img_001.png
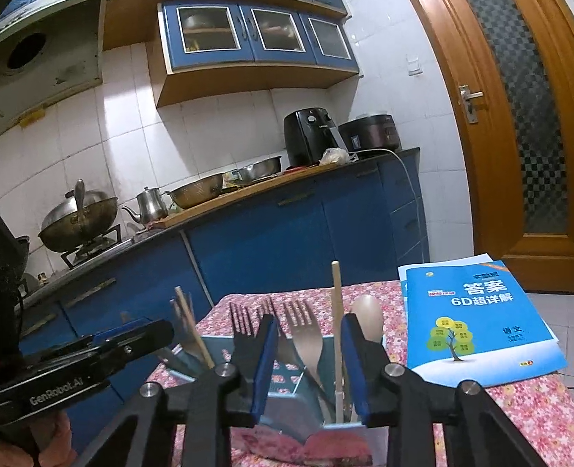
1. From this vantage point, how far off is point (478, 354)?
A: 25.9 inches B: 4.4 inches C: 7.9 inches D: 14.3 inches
C
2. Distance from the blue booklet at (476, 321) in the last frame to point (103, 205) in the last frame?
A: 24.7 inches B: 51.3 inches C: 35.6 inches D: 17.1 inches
C
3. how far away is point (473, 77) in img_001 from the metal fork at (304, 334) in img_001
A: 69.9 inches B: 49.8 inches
B
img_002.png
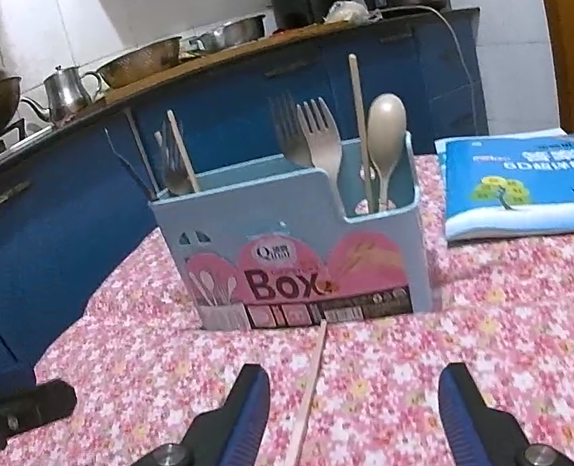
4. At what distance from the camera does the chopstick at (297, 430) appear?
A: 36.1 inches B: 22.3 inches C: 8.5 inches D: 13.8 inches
C
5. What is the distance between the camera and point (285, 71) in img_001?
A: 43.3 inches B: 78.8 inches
A
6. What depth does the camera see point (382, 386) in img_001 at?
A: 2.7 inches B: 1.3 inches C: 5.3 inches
A
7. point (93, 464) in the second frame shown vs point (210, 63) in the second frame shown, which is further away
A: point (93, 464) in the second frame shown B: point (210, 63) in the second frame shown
B
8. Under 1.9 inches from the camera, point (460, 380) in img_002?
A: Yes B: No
B
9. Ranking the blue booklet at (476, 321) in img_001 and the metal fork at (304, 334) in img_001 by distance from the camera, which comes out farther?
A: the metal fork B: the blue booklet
B
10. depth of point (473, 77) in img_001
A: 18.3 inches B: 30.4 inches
B
